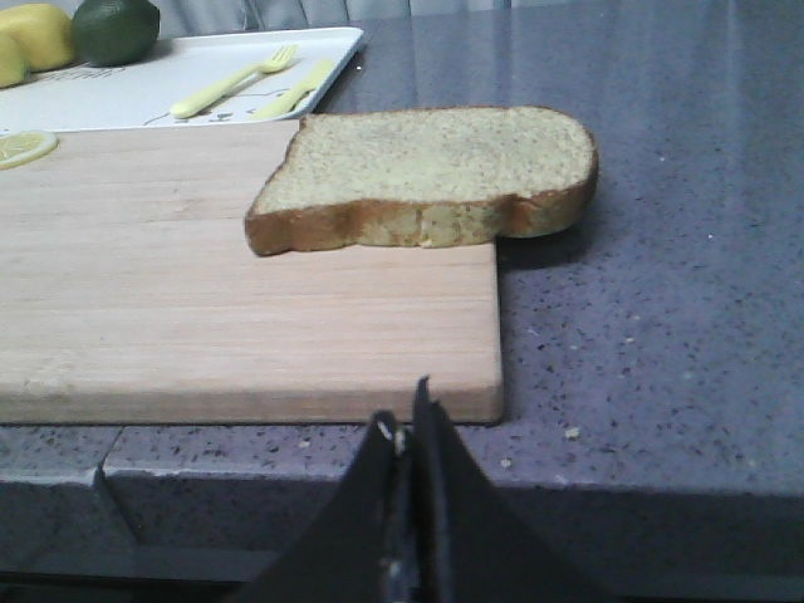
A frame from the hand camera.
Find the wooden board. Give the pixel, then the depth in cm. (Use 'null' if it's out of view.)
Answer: column 228, row 315, 22 cm
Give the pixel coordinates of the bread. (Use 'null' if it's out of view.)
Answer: column 427, row 176
